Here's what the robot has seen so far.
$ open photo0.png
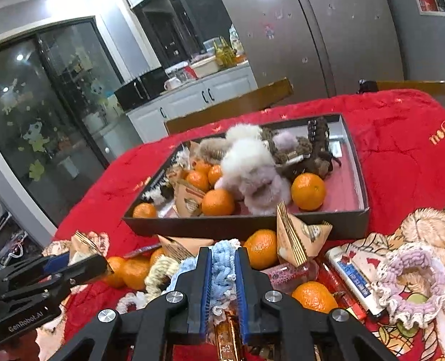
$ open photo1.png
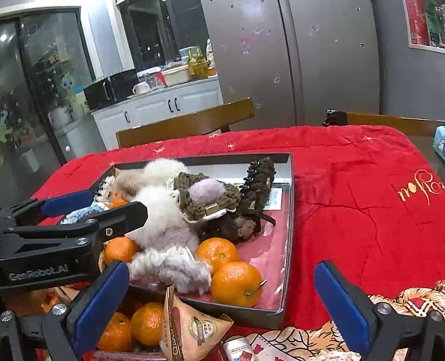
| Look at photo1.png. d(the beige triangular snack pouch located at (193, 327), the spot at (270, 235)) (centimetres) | 12.5 |
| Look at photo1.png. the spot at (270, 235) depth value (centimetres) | 21.4 |
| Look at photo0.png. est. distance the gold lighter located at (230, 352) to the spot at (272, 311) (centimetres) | 10.9 |
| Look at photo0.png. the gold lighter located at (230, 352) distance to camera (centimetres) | 13.1 |
